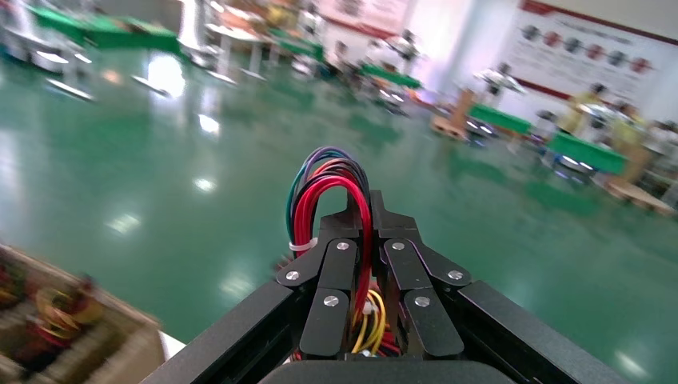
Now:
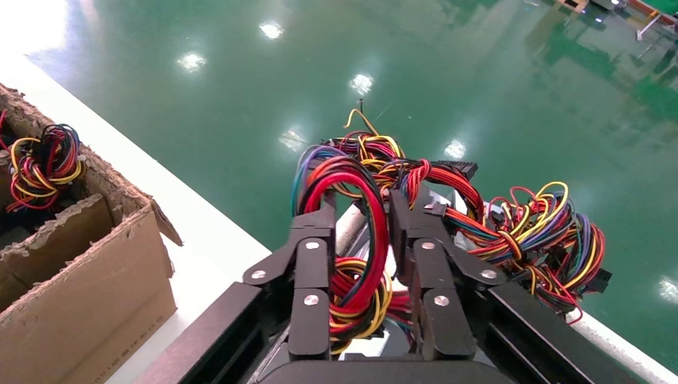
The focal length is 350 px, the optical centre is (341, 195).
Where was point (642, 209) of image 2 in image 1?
[566, 284]
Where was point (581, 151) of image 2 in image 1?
[501, 245]
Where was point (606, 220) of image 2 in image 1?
[541, 300]
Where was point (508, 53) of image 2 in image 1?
[420, 177]
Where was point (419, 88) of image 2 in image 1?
hidden
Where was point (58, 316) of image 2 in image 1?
out of view
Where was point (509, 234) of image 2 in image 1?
hidden
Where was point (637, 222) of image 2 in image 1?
[566, 296]
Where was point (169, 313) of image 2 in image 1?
out of view
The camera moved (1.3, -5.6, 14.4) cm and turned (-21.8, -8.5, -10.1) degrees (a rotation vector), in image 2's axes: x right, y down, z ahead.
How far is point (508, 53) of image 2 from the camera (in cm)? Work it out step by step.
Same point in image 1: (420, 177)
Lens distortion: small
Corrected for the turn = (420, 177) rotated by (21.8, 8.5, 10.1) degrees = (503, 52)
Disparity in x = 503 − 508 = -5 px, too small to triangulate
Depth ≈ 258.2 cm
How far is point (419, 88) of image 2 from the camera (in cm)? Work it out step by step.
Same point in image 1: hidden, so can't triangulate
Depth ≈ 208.5 cm
